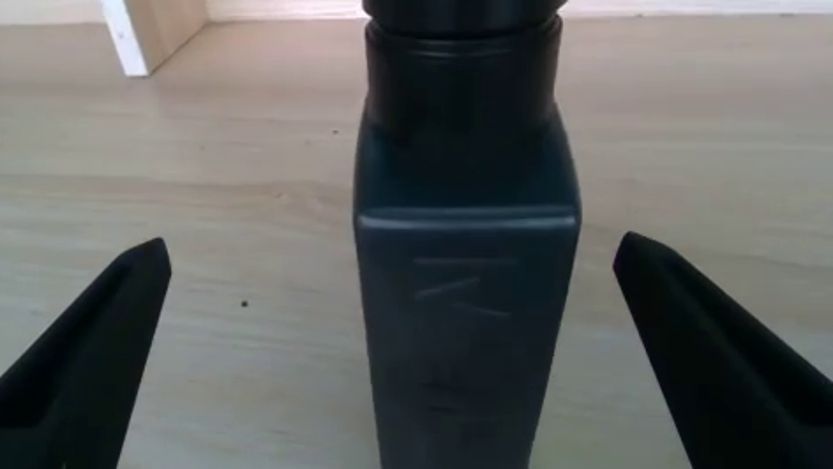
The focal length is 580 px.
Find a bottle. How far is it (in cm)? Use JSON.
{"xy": [465, 330], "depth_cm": 9.3}
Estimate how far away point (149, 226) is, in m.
0.256
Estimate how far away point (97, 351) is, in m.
0.086
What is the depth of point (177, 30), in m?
0.407
